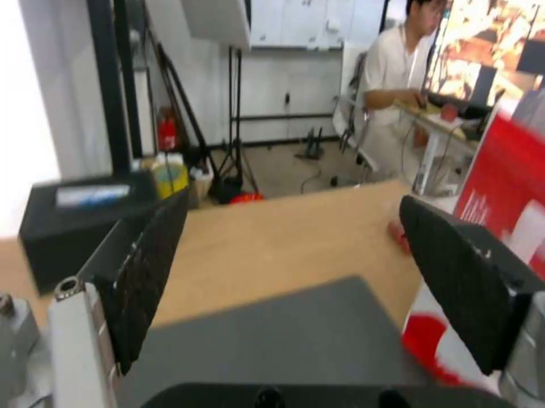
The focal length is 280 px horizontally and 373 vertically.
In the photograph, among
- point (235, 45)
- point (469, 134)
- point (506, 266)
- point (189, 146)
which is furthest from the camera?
point (189, 146)

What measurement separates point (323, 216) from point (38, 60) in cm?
61.2

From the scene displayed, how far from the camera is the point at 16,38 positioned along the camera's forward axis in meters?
0.435

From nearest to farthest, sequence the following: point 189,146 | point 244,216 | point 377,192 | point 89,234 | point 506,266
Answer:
point 506,266
point 89,234
point 244,216
point 377,192
point 189,146

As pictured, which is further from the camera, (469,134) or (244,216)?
(469,134)

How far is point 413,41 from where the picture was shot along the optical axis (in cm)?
183.9

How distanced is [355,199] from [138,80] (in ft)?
4.500

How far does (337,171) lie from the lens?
9.625 ft

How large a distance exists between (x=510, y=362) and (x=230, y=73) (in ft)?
8.923

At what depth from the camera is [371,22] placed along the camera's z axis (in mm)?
2904

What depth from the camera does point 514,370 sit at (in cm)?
7.4

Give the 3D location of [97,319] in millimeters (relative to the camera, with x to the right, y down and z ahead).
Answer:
(-45, 22, 72)

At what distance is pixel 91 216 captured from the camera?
0.437m

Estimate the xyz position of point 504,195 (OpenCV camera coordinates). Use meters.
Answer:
(0.233, -0.008, 0.269)

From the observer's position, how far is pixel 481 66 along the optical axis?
1.180 meters

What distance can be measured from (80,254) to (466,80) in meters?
1.483

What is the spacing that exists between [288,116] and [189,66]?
1137 mm

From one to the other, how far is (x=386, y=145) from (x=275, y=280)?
1.663 meters

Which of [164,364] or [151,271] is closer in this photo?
[151,271]

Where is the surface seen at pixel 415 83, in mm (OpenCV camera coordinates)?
(1033, -659, 1941)

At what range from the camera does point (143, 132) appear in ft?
5.424

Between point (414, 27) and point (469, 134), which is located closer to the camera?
point (469, 134)

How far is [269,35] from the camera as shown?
260.9cm
